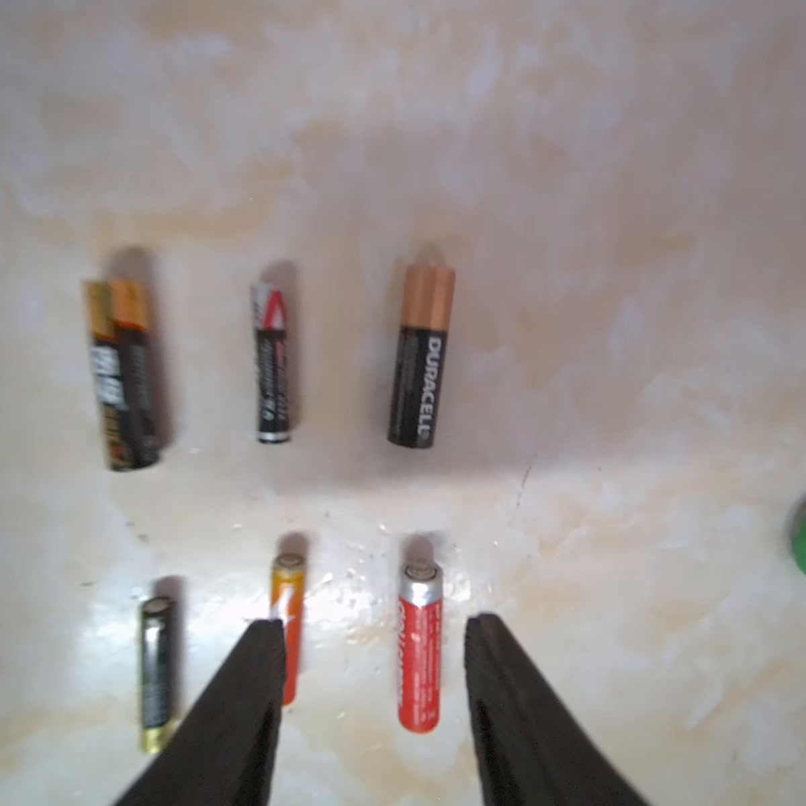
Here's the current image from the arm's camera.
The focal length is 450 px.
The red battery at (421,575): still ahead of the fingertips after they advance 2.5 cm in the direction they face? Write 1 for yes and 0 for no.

1

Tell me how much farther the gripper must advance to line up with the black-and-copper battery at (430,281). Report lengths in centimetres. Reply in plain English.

Only counting the approach direction, the black-and-copper battery at (430,281) is forward of the fingertip plane by 6.5 cm.

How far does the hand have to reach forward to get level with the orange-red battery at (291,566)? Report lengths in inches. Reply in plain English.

Depth-wise, along the approach, the orange-red battery at (291,566) lies in front of the fingers by 1.6 in.

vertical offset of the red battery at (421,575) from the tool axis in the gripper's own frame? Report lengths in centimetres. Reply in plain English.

For the arm to point straight at the red battery at (421,575), its up/down shift in the gripper's own frame is 2.4 cm down.

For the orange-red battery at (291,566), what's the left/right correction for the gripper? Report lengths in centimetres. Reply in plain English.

The TCP must translate sideways to align with the orange-red battery at (291,566), by 2.5 cm to the left.

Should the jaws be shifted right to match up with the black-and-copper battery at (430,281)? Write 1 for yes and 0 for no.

1

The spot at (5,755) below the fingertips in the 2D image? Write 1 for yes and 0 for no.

1.

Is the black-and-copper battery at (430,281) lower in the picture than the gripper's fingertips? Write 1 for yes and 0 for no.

0.

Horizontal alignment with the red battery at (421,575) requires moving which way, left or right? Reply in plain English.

The lateral correction needed for the red battery at (421,575) is to the right.

